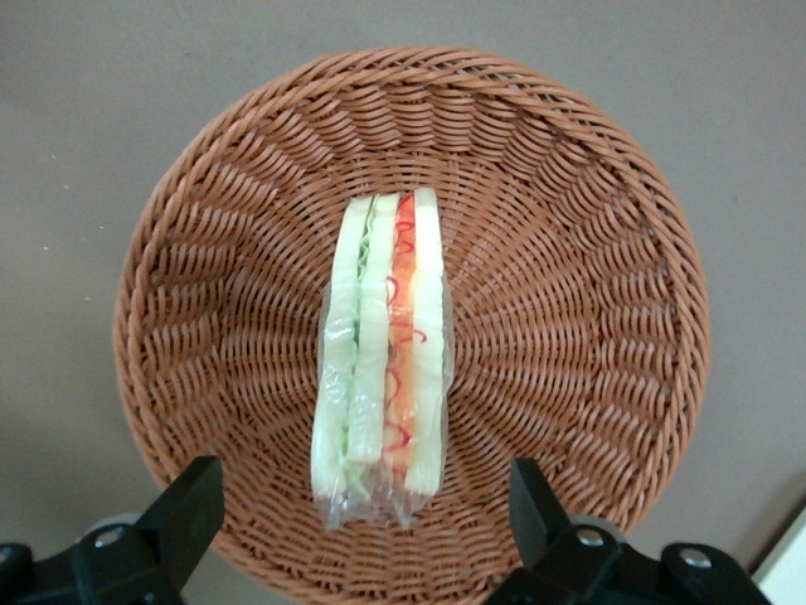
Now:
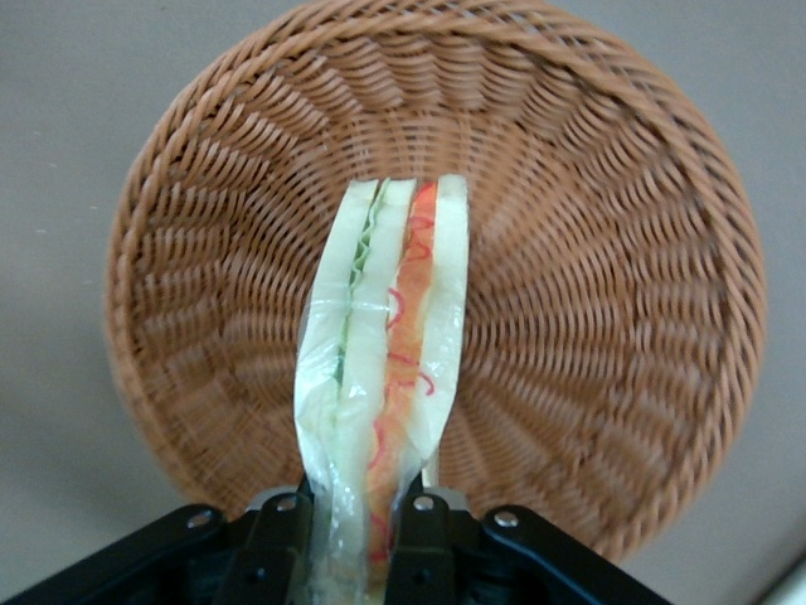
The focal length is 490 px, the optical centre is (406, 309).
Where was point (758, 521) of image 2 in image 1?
[713, 530]
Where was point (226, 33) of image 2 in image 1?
[243, 78]
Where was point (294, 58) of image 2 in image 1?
[312, 99]
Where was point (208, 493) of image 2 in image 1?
hidden
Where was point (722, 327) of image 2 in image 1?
[675, 340]
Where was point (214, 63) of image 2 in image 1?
[242, 100]
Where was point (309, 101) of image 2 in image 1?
[319, 137]
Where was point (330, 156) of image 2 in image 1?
[333, 188]
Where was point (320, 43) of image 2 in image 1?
[336, 88]
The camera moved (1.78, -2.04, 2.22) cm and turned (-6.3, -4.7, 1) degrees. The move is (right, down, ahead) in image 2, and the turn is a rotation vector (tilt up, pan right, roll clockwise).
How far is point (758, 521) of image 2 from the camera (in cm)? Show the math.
In image 1: (713, 530)
Lens distortion: small
With the camera's turn undone = (713, 530) rotated by (6.3, 4.7, -1) degrees = (761, 473)
Parallax in y = 473 − 521 = -48 px
Pixels from centre = 473 − 309 = 164 px
Depth = (focal length × move down − pixels from centre × move ahead) ÷ parallax = (490 × (-2.04) − 164 × 2.22) ÷ (-48) = (-999.6 − 364.08) ÷ (-48) = -1363.68 ÷ (-48) = 28.4 cm
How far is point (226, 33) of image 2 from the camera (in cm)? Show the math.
In image 1: (243, 78)
Lens distortion: small
With the camera's turn undone = (243, 78) rotated by (6.3, 4.7, -1) degrees = (274, 18)
Parallax in x = 274 − 226 = 48 px
Pixels from centre = 274 − 406 = -132 px
Depth = (focal length × move right − pixels from centre × move ahead) ÷ parallax = (490 × 1.78 − (-132) × 2.22) ÷ 48 = (872.2 − (-293.04)) ÷ 48 = 1165.24 ÷ 48 = 24.3 cm
